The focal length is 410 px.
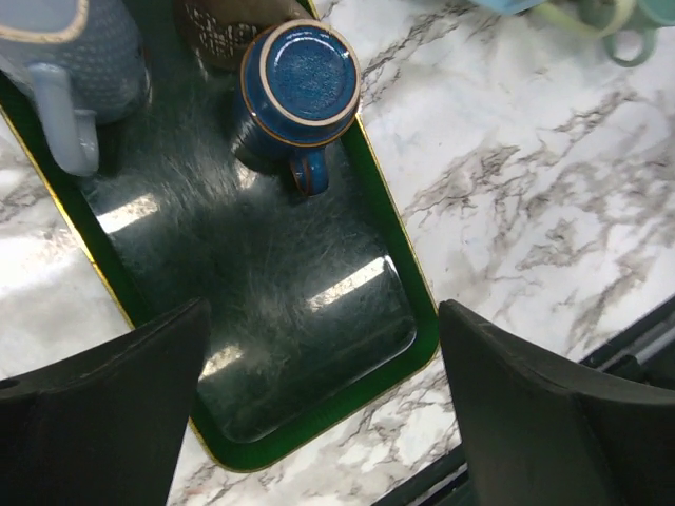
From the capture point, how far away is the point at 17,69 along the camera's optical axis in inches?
6.67

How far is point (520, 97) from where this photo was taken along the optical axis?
13.23 inches

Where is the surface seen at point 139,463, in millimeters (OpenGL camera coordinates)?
(-48, -49, -98)

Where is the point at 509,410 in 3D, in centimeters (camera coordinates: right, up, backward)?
(3.6, -3.2, -8.6)

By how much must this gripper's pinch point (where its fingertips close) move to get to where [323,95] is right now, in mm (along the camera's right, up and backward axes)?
(-2, 98, -51)

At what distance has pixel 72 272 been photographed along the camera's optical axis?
246 millimetres

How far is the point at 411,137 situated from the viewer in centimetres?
30.9

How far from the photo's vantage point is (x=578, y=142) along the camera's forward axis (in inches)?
14.16

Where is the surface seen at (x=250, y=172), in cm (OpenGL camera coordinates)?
(-5.9, 5.7, -27.2)

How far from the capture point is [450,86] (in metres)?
0.315

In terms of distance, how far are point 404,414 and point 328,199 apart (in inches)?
7.11

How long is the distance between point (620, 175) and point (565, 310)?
0.136 meters

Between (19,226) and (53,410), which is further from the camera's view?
(19,226)

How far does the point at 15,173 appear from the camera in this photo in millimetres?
233

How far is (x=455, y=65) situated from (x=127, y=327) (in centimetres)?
29.9

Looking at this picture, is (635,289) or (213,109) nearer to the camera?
(213,109)

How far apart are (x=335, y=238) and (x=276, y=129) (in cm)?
10.7

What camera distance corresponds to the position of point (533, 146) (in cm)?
34.5

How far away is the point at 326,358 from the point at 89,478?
227 millimetres

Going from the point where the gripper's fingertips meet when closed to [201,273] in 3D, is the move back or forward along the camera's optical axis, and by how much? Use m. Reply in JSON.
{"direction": "forward", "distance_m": 0.119}

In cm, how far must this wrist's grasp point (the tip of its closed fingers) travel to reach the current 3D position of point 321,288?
14.6

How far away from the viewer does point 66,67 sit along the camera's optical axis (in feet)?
0.559

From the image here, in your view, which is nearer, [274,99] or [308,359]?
[274,99]

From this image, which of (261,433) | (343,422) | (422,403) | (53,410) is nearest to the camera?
(53,410)

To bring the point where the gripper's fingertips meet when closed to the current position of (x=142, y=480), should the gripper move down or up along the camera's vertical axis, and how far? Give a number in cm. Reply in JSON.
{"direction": "down", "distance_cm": 3.5}

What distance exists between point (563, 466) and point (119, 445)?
0.289 ft

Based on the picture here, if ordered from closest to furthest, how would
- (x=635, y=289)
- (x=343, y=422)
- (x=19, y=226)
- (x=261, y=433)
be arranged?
(x=19, y=226), (x=261, y=433), (x=343, y=422), (x=635, y=289)
